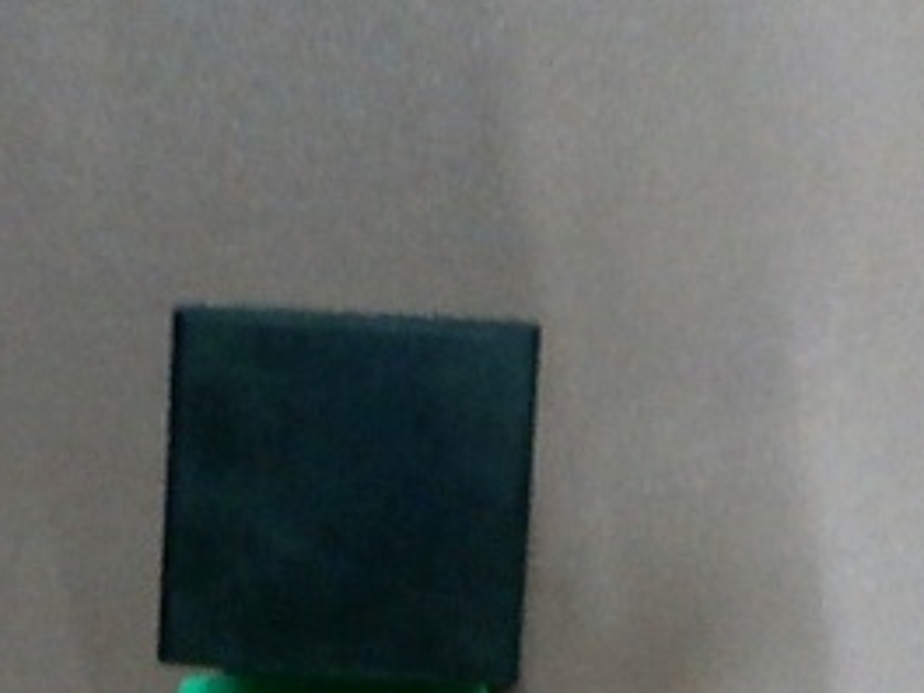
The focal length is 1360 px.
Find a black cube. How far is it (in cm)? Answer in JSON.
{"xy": [351, 453], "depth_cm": 12.6}
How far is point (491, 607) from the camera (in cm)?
12.6
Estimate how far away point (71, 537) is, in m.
0.16
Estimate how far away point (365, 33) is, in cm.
15.8
